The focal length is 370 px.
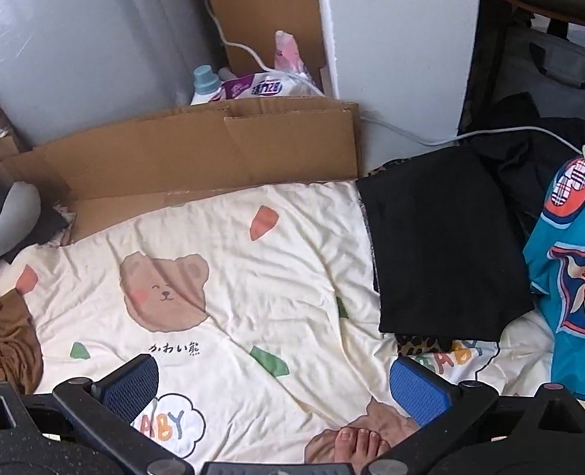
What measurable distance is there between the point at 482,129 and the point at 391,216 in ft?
1.162

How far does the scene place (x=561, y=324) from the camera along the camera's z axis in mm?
490

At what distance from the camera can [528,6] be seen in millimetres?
509

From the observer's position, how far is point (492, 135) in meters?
0.703

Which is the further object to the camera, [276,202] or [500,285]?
[276,202]

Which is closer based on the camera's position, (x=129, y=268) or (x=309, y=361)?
(x=309, y=361)

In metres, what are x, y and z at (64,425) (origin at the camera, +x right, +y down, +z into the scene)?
(-0.055, 0.044, 0.071)

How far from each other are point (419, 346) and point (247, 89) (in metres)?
0.554

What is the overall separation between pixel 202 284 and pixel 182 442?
0.950 feet

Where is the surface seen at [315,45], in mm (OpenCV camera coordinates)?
(54, -443, 795)

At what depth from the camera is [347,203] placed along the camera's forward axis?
0.717 m

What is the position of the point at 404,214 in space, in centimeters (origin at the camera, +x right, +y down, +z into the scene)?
(18.4, -3.9, 60.7)

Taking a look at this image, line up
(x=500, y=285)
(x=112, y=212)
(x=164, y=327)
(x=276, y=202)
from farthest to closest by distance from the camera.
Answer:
(x=112, y=212) → (x=276, y=202) → (x=164, y=327) → (x=500, y=285)

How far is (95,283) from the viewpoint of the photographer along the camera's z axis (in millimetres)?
722

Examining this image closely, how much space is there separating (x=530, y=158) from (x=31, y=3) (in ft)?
3.345

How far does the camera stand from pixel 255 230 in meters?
0.735

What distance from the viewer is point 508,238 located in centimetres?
58.4

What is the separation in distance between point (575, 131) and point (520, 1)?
32.3cm

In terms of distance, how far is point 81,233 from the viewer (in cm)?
84.6

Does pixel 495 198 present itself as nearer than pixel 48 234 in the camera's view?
Yes

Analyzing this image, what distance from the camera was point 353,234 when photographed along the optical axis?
688mm

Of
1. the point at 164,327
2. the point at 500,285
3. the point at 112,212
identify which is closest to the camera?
the point at 500,285

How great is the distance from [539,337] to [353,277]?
35.6 cm
